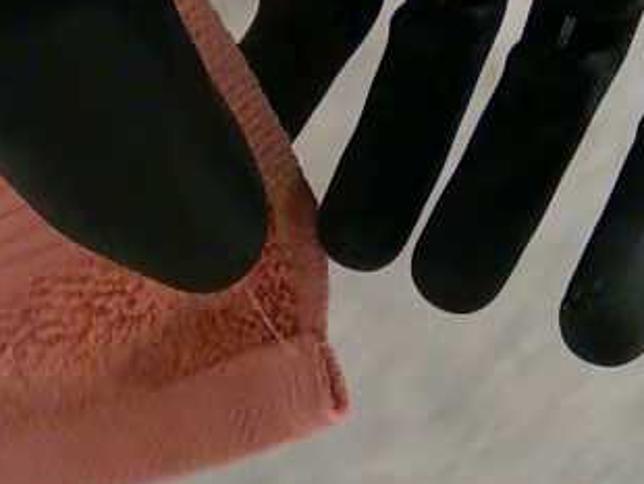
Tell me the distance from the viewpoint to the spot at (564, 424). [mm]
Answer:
581 millimetres
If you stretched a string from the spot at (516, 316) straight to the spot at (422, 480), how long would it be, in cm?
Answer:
13.7 centimetres
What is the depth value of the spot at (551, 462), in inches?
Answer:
22.8 inches
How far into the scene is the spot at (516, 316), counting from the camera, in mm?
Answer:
587 millimetres
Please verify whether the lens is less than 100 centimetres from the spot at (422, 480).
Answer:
yep
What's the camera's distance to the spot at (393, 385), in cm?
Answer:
58.2 centimetres
